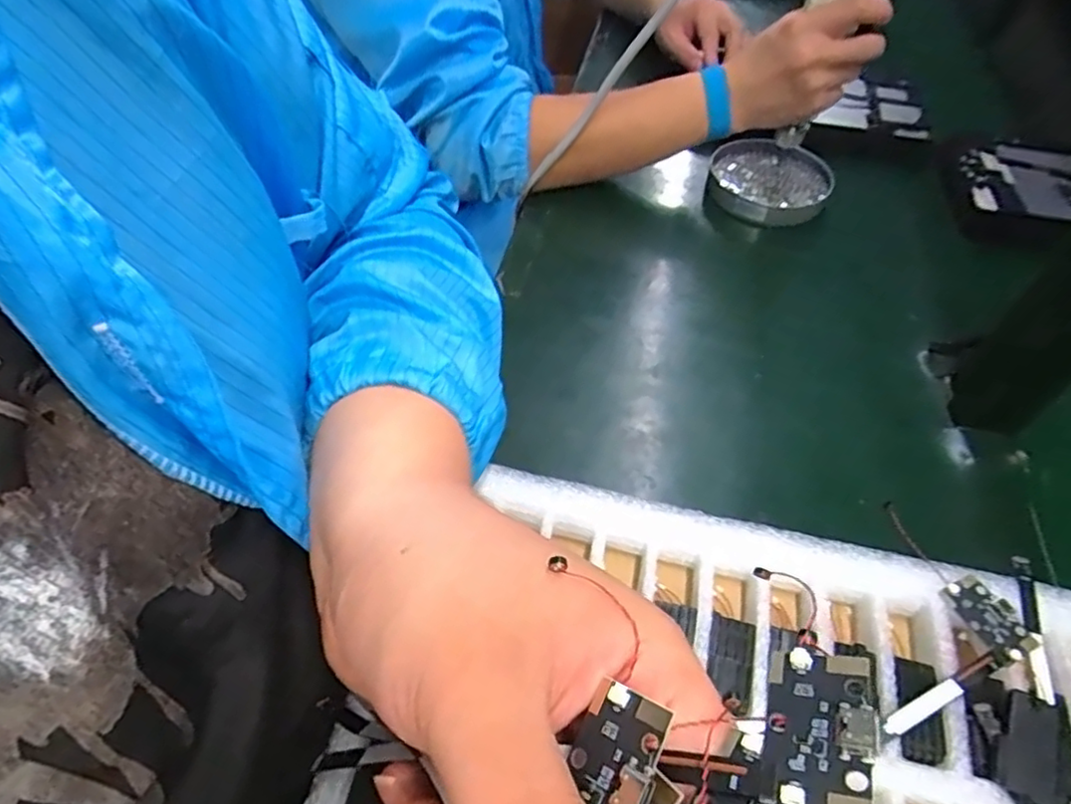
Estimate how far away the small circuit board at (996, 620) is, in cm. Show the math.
Edges: (955, 580), (1026, 655)
True span ≈ 4.4 cm
Span in pixels = √((1026 − 955)² + (655 − 580)²) = 103 px
Focal length ≈ 640 px
Depth = focal length × true span / span in pixels = 640 × 4.4 / 103 = 27.3 cm
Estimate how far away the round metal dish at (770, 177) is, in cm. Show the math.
Edges: (706, 183), (835, 183)
True span ≈ 12.7 cm
Span in pixels = 835 − 706 = 129 px
Depth = focal length × true span / span in pixels = 640 × 12.7 / 129 = 63.0 cm
